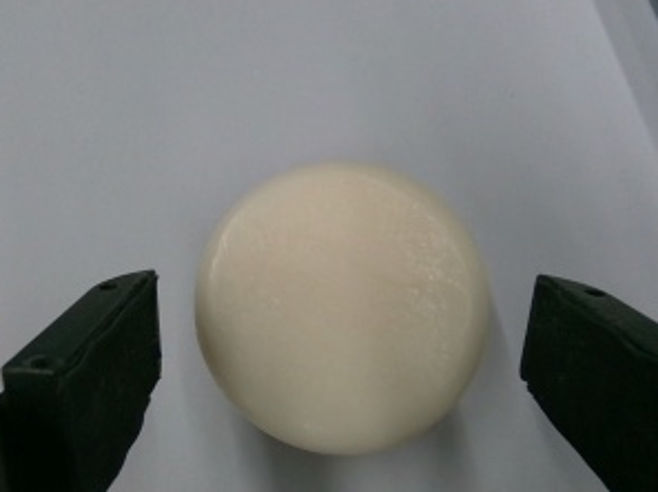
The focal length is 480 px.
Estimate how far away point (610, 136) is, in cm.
14.1
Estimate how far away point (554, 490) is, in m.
0.123
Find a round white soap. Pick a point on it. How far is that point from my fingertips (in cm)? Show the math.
Where the fingertips would meet: pixel (332, 289), depth ≈ 11.2 cm
Round white soap: pixel (342, 280), depth ≈ 10.5 cm
Forward = object depth − fingertip depth = 10.5 − 11.2 = -0.7 cm
Right of the fingertips ≈ 0.2 cm
Down from the fingertips ≈ -0.2 cm
Distance = √(forward² + right² + down²) = √((-0.7)² + 0.2² + (-0.2)²) = 0.8 cm
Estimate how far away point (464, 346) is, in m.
0.100
